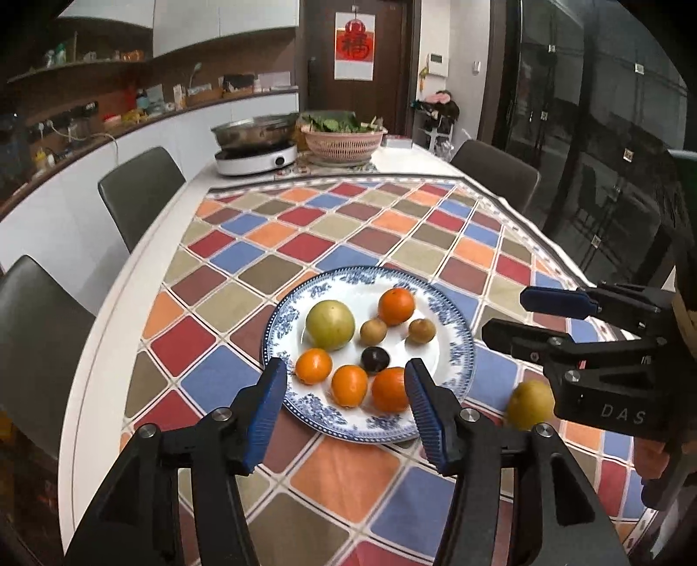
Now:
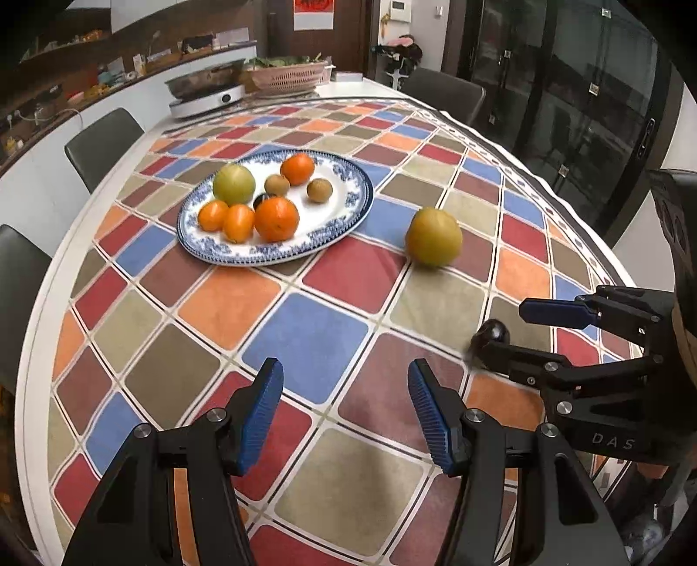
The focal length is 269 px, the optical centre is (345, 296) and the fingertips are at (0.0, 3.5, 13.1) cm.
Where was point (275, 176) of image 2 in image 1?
[373, 319]
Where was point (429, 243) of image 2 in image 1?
[530, 418]
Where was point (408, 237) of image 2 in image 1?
[511, 410]
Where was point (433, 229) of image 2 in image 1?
[534, 405]
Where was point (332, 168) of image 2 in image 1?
[428, 303]
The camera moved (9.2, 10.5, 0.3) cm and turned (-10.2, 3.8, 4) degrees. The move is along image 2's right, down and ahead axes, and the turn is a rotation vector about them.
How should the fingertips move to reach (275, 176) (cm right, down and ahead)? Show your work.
In image 1: (373, 319)
Lens distortion: too large to triangulate
Estimated depth ≈ 26.5 cm
Right of the camera ≈ -7.7 cm
Down from the camera ≈ -13.1 cm
From the fingertips = (right, down, depth) − fingertips = (-7.7, -13.1, 26.5) − (0.0, 3.5, 13.1) = (-7.7, -16.6, 13.4) cm
Between the fingers? no
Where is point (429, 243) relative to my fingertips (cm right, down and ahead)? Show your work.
In image 1: (530, 418)
Lens distortion: too large to triangulate
Estimated depth ≈ 19.9 cm
Right of the camera ≈ 6.6 cm
Down from the camera ≈ -4.1 cm
From the fingertips = (right, down, depth) − fingertips = (6.6, -4.1, 19.9) − (0.0, 3.5, 13.1) = (6.6, -7.6, 6.8) cm
Between the fingers? no
